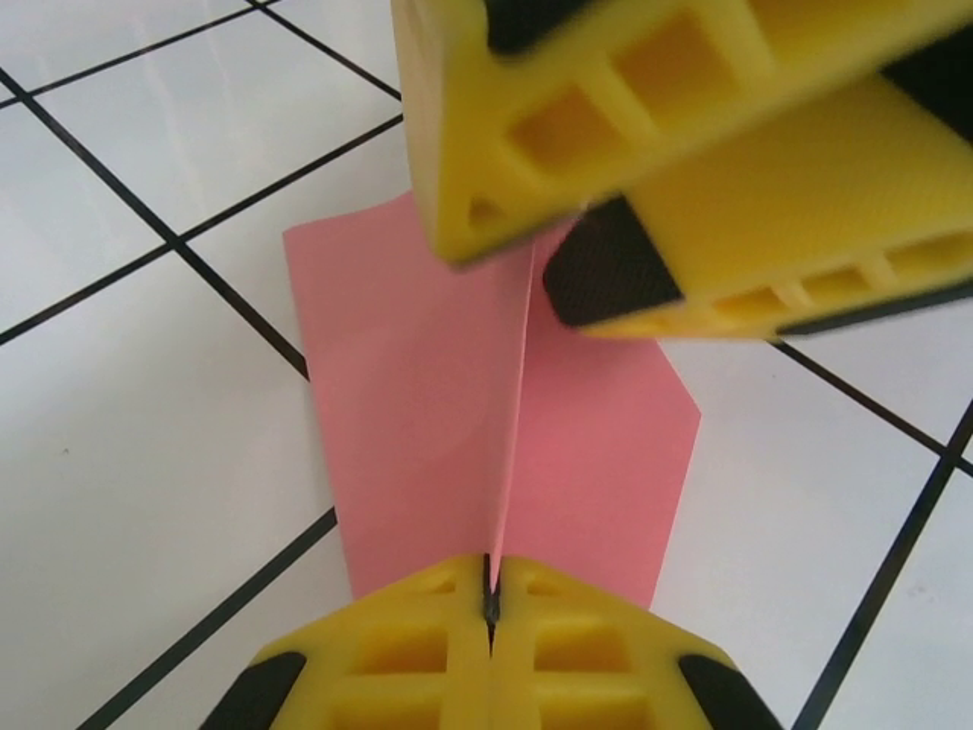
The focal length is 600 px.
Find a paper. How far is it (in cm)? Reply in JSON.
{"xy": [484, 429], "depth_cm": 15.0}
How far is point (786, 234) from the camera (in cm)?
7.5
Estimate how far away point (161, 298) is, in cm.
16.8
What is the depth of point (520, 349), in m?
0.16
